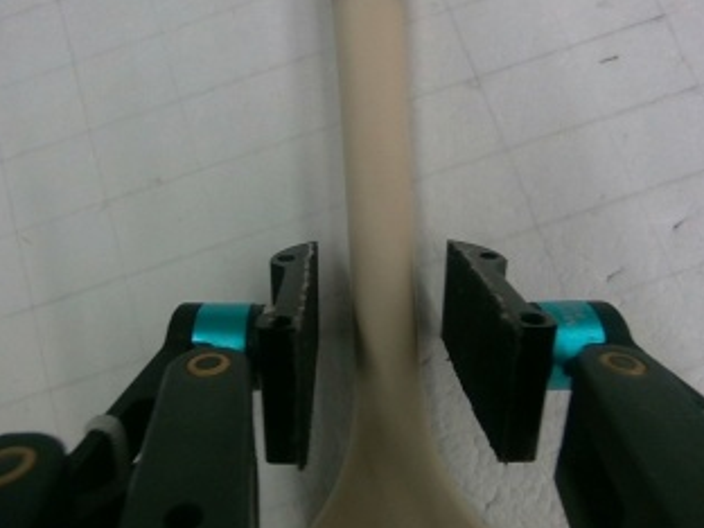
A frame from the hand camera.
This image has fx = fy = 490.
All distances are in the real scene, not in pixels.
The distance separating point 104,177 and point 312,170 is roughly 5.1 cm.
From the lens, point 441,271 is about 9.9 cm away.
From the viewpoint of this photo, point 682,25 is 11.8 cm away.
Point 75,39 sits 12.2 cm from the camera.
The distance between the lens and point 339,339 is 9.5 cm.
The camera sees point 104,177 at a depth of 11.6 cm.
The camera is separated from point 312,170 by 11.4 cm.
